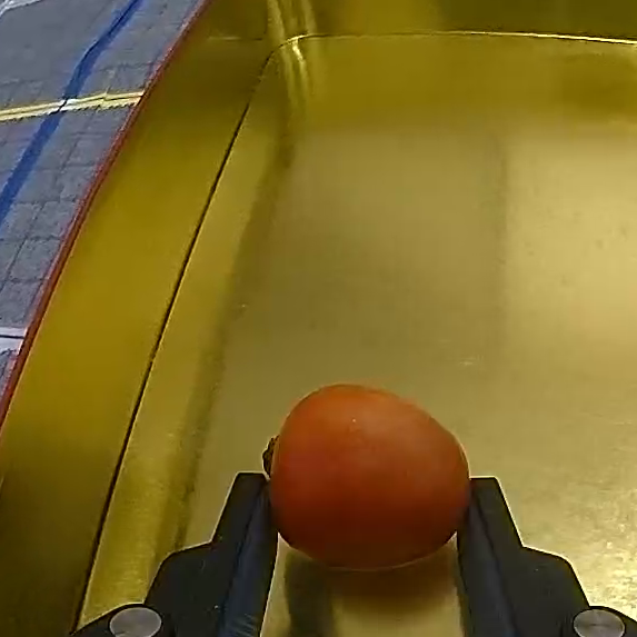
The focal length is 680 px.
Tell me how wide the red-orange tomato located at <369, 485> is. Use inches. Reply in plain English. Roughly 1.2 inches.
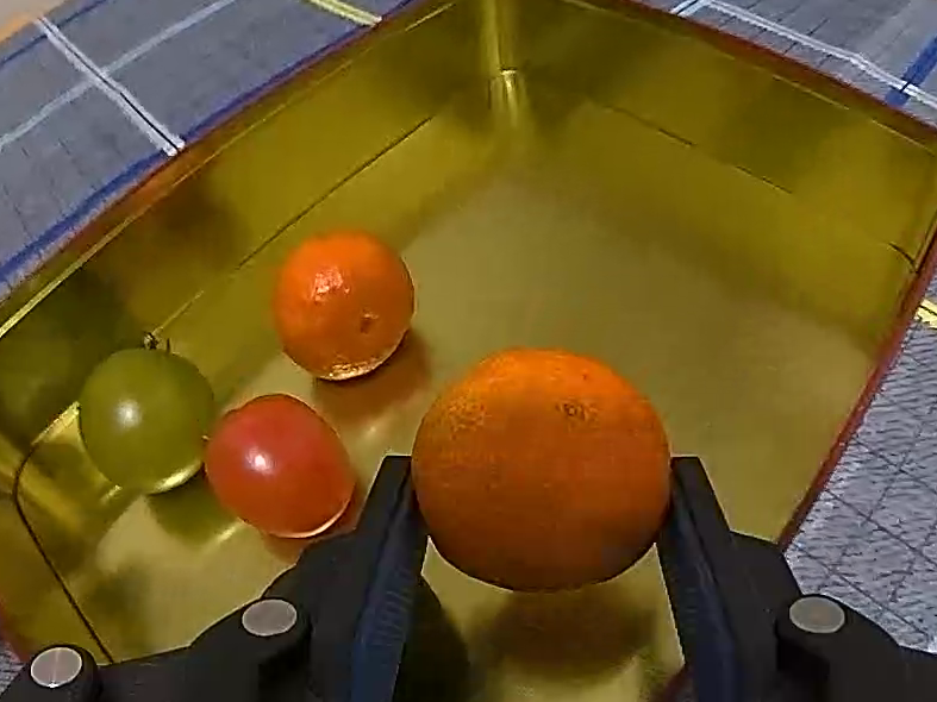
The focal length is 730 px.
Tell me how wide the mandarin located at <541, 461> is. Use inches. Reply in plain English. Roughly 1.5 inches.
